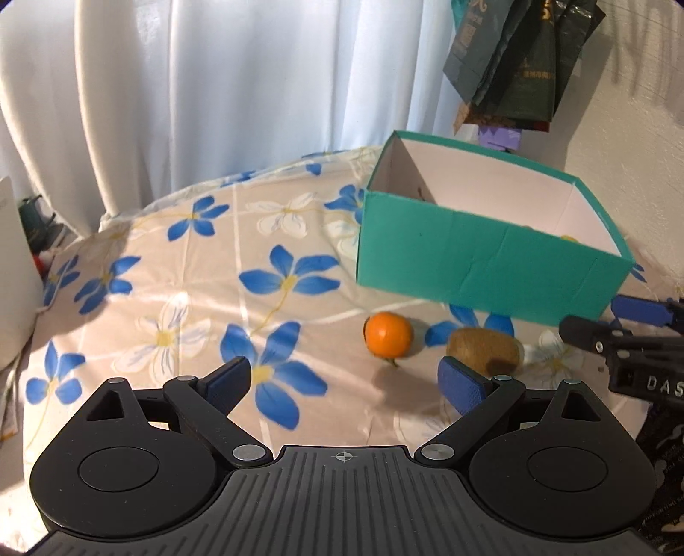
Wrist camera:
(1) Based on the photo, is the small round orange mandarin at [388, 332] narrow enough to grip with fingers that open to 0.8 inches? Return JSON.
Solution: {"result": false}
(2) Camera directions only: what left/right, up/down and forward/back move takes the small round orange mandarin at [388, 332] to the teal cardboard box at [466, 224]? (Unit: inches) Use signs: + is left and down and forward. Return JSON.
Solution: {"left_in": -2.6, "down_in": -3.5, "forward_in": 0.0}
